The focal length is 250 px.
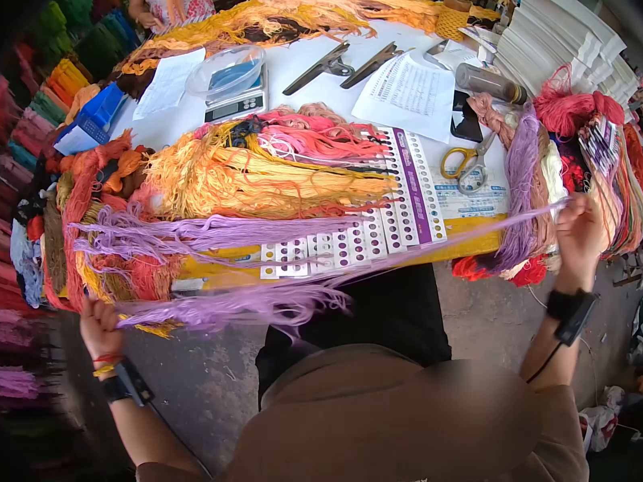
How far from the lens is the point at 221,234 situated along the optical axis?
15.72 inches

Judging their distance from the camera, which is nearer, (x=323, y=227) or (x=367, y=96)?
(x=323, y=227)

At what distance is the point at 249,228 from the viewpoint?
0.393m

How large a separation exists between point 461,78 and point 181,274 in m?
0.766

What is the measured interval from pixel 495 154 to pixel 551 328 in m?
0.392

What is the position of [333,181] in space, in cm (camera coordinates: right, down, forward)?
(1.9, -9.5, 39.3)

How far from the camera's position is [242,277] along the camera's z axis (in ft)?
1.260

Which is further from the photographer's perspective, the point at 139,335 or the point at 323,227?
the point at 139,335

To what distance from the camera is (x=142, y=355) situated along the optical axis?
0.893 meters

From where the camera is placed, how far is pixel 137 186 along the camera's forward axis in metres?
0.428

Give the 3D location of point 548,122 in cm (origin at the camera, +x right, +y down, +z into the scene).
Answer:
(55.0, -29.7, 35.7)

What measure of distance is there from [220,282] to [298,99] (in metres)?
0.419

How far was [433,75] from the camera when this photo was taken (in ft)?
1.644

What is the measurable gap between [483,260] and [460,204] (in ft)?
0.448

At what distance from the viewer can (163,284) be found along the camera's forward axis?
0.375 meters

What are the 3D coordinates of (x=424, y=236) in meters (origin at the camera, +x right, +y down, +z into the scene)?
(0.169, -0.008, 0.382)

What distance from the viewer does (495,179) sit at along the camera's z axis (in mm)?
408

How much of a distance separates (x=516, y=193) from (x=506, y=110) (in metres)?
0.322

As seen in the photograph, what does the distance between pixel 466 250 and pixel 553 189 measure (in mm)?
284

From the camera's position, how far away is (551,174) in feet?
1.132

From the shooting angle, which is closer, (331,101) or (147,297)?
(147,297)
